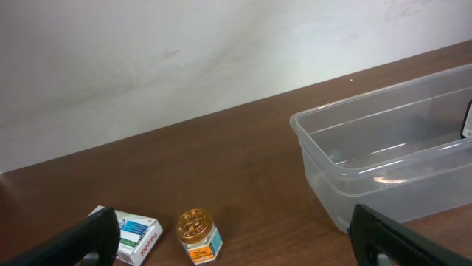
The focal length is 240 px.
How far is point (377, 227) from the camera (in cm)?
7.8
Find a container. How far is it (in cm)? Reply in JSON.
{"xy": [386, 151], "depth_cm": 35.4}
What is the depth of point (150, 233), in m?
0.298
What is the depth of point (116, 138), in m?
0.619
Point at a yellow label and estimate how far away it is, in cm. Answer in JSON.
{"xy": [200, 254], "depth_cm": 26.2}
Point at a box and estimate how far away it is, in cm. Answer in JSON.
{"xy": [140, 227], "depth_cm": 30.2}
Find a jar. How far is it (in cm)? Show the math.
Location: (197, 230)
Opposite edges: (183, 245), (215, 227)
Size in the image = √((215 - 183)² + (245 - 227)²) = 37 px
Real size ≈ 3.8 cm
Depth = focal length × real size / size in the image = 240 × 3.8 / 37 = 24.6 cm
